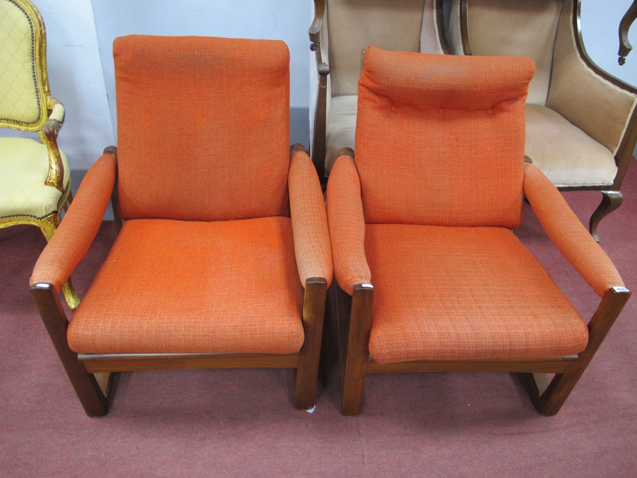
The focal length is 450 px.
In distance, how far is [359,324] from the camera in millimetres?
1117

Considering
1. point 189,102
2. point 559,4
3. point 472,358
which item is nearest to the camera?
point 472,358

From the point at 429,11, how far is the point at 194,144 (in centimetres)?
141

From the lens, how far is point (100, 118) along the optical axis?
74.0 inches

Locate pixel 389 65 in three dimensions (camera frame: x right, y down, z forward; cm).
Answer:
(21, -52, 135)

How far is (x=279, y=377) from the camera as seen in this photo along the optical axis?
1.48 meters

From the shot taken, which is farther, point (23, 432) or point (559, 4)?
point (559, 4)

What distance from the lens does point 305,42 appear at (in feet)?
7.76

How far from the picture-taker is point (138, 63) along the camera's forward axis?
132cm

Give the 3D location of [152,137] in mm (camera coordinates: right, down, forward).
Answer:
(-515, -315, 1389)

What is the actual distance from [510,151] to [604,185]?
0.68 meters

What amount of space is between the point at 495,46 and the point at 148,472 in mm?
2283

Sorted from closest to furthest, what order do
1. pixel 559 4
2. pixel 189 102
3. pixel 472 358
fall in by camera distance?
pixel 472 358 < pixel 189 102 < pixel 559 4

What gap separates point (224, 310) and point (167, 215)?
50cm

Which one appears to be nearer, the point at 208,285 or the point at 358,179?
the point at 208,285

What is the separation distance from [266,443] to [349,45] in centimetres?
172

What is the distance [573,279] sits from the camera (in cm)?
192

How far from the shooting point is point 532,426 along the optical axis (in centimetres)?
138

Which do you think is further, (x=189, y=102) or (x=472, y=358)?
(x=189, y=102)

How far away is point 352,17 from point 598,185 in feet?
4.28

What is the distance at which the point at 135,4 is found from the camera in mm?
2170

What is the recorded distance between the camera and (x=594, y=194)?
2.53 meters

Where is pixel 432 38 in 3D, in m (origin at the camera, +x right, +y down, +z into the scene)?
(0.54, -0.95, 2.13)
